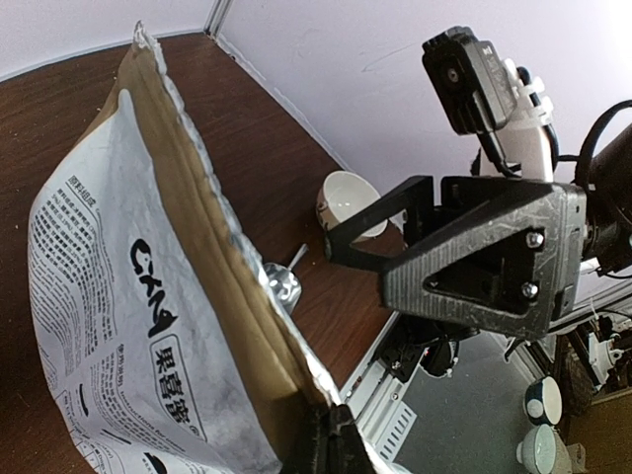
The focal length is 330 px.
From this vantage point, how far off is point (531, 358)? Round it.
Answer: The camera is 68 cm from point (531, 358).
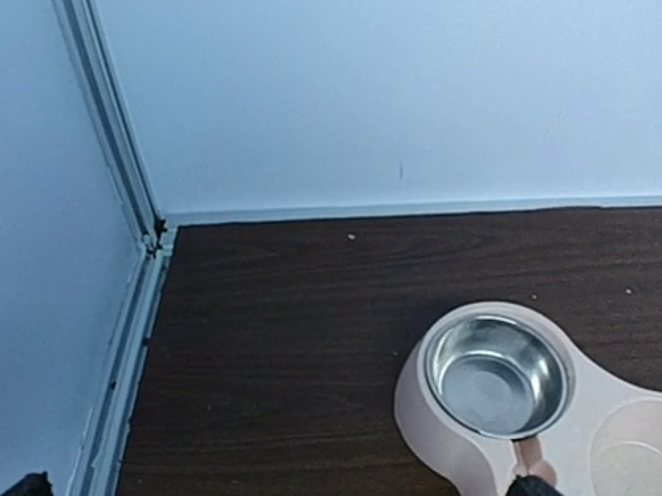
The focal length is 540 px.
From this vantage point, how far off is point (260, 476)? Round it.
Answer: The camera is 40 cm from point (260, 476).
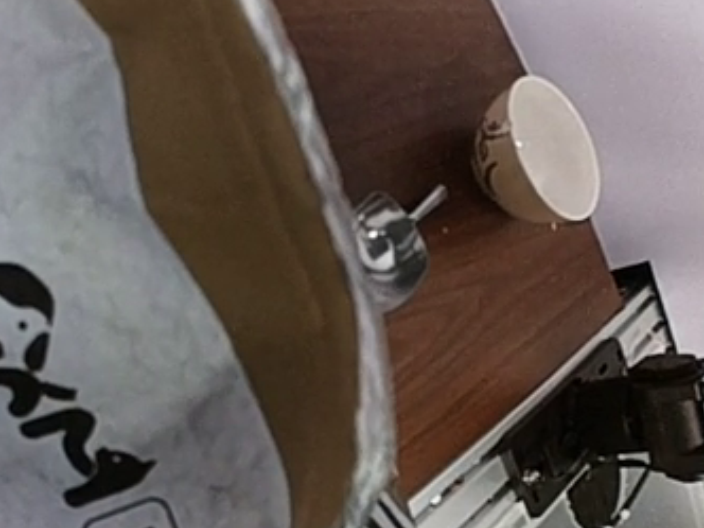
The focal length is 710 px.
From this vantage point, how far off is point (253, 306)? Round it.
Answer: The camera is 9 cm from point (253, 306).
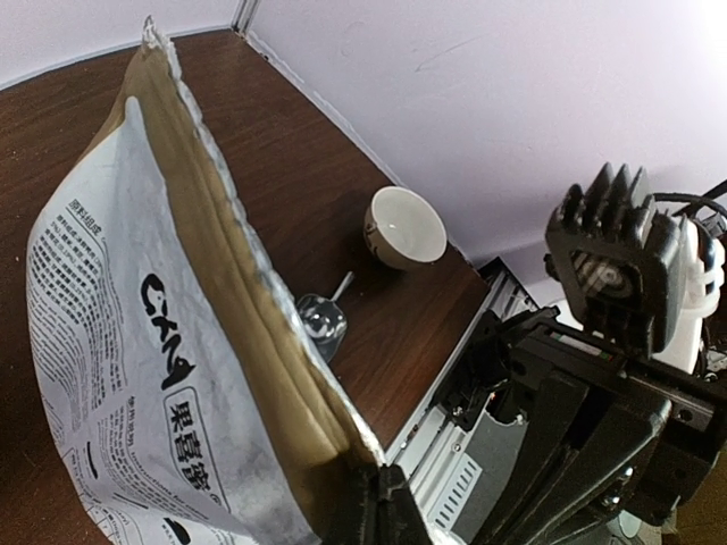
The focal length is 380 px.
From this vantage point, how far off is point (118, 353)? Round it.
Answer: The camera is 14 cm from point (118, 353).
